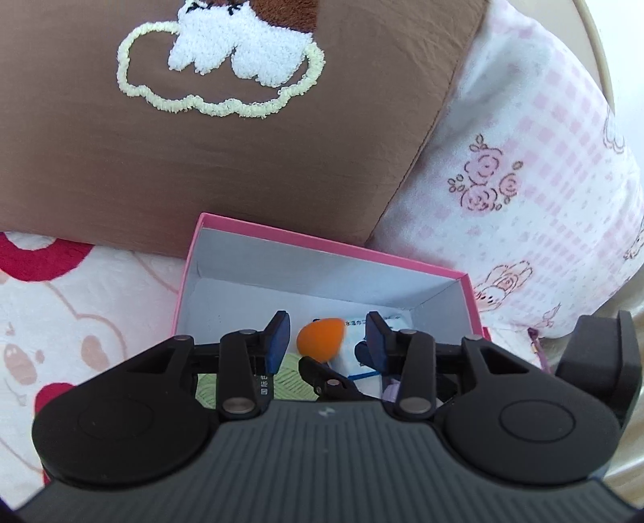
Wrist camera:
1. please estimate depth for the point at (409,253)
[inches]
13 inches
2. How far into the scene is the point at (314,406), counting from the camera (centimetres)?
6 centimetres
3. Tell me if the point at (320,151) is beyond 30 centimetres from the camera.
No
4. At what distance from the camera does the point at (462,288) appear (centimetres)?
32 centimetres
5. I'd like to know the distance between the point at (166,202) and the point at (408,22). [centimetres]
24 centimetres
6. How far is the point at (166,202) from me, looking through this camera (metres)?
0.22 metres
